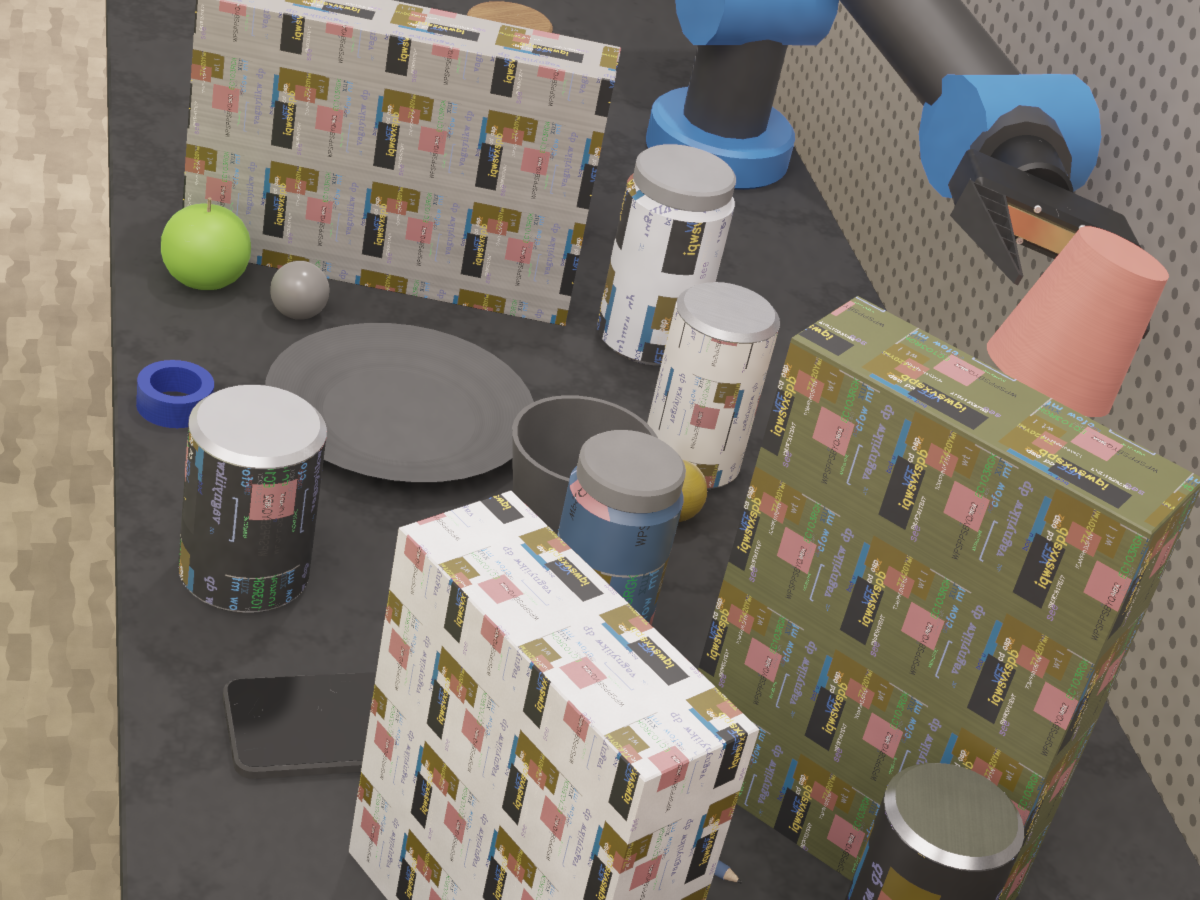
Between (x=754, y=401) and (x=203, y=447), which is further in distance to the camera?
(x=754, y=401)

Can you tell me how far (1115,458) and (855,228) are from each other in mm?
1165

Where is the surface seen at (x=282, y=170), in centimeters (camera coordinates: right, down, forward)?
(-21.7, -19.1, 136.1)

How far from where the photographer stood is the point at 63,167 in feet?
8.860

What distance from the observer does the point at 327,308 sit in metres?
1.378

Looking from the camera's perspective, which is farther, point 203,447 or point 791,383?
point 203,447

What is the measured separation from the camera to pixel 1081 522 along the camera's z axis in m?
0.862

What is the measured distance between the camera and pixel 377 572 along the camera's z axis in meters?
1.162

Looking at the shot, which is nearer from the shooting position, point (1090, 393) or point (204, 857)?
point (204, 857)

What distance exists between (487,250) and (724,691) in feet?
1.510

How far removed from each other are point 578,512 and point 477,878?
22.6 cm

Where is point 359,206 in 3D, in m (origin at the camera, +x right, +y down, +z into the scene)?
(-0.166, -0.168, 1.372)

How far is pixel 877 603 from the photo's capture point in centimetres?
95.0

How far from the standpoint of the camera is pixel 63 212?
2.609 metres

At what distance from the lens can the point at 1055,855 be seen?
1.075 metres

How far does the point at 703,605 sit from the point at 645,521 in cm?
16.9

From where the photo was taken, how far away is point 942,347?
93.6cm
